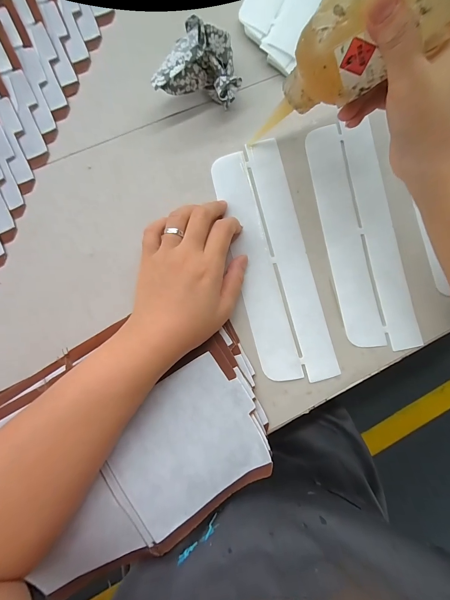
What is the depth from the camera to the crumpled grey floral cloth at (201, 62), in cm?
23.9
